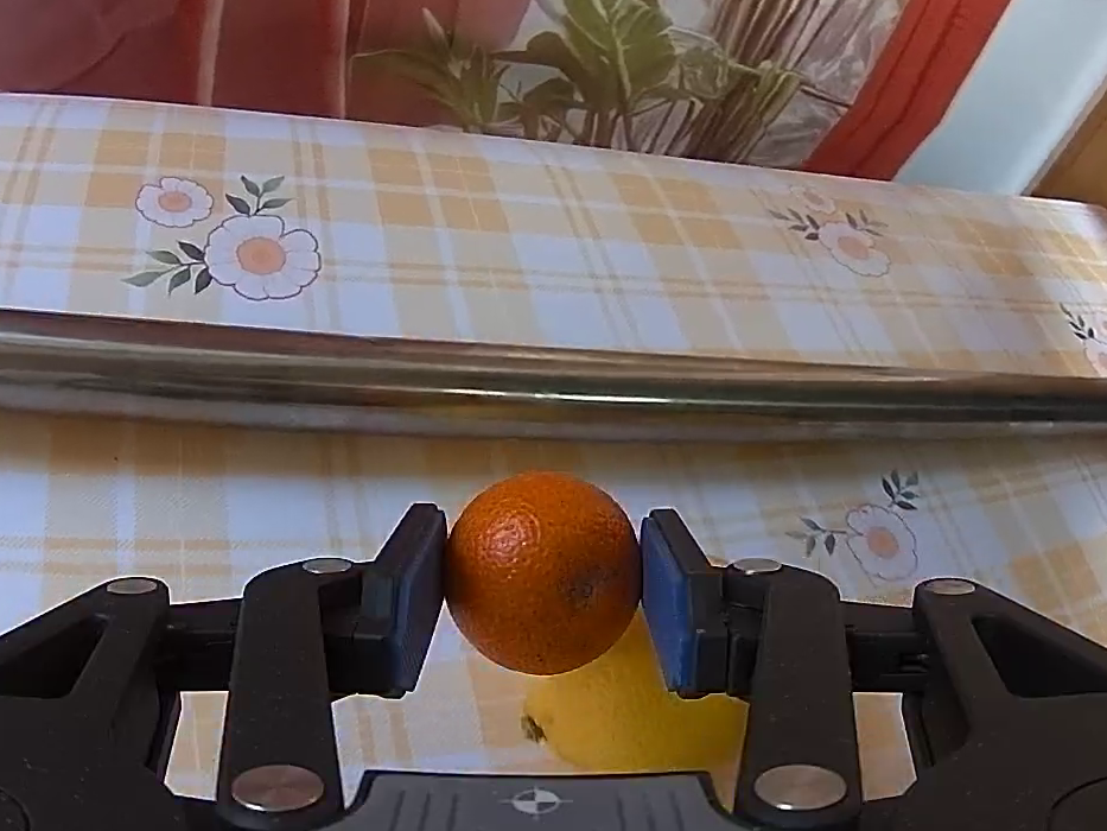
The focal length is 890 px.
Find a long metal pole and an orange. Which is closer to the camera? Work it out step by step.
Long metal pole: pixel (530, 384), depth ≈ 24.7 cm
Orange: pixel (544, 554), depth ≈ 13.6 cm
Comparison: 13.6 < 24.7
Closer: orange
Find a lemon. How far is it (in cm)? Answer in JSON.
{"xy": [610, 716], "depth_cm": 17.9}
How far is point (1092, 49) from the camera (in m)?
0.91
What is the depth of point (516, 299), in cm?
30.8
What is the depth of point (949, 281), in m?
0.41
